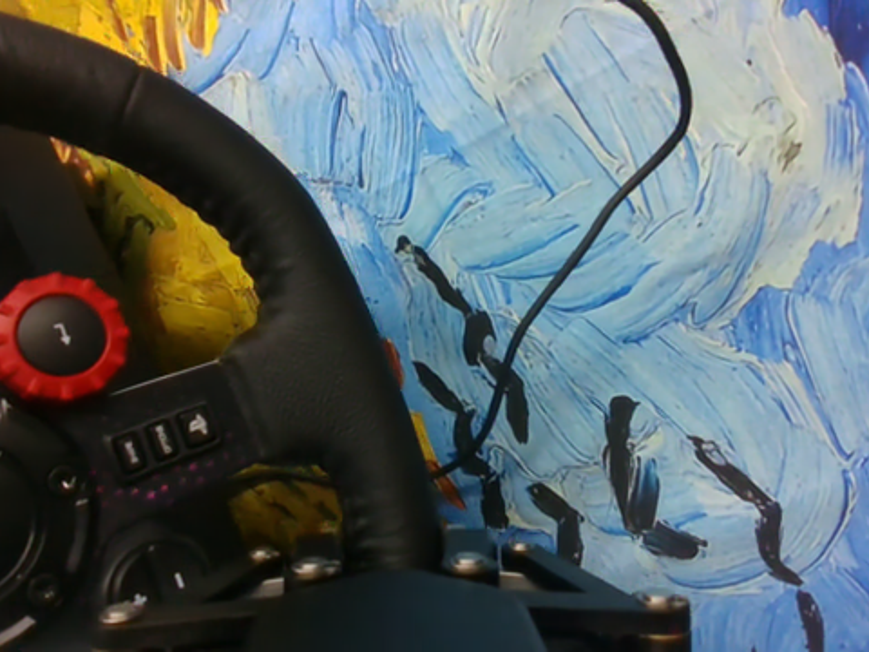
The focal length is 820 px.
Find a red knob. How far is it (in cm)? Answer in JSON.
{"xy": [60, 334], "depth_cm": 22.4}
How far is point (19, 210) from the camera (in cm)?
29.3
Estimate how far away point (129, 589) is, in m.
0.222
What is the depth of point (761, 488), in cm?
32.7
